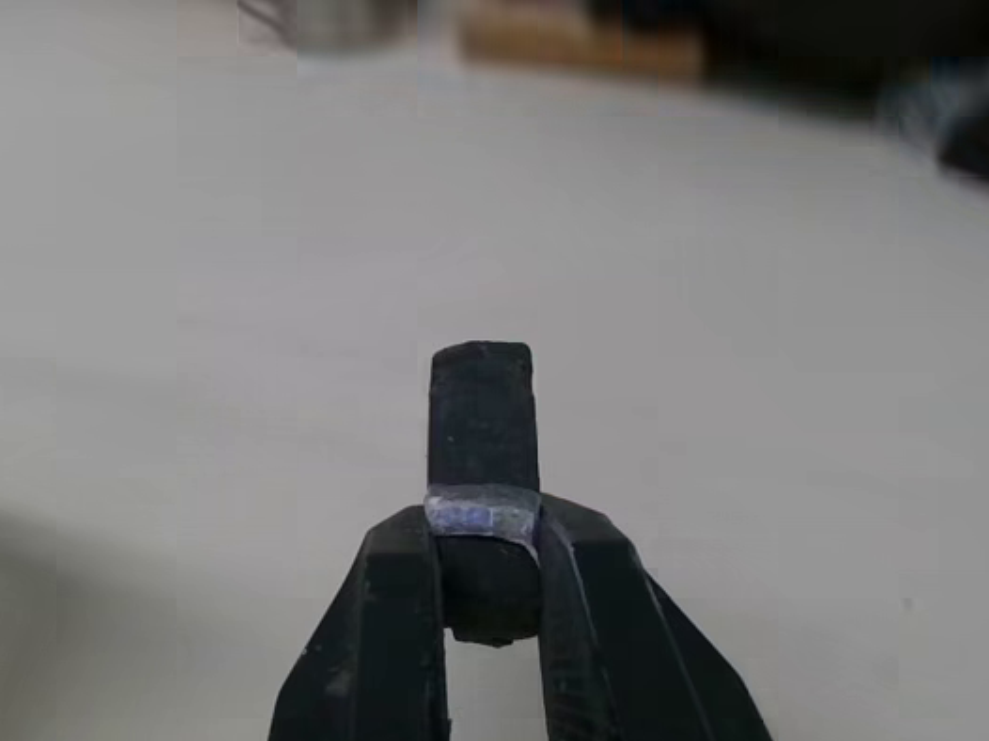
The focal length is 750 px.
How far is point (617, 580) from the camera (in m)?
0.07
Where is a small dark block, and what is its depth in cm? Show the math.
Pixel: (480, 448)
Edges: (429, 415), (534, 415)
Span in the image = 534 - 429 = 105 px
Physical span ≈ 1.4 cm
Depth = focal length · physical span / span in the image = 750 · 1.4 / 105 = 10.0 cm
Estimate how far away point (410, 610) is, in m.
0.07
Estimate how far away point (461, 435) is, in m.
0.10
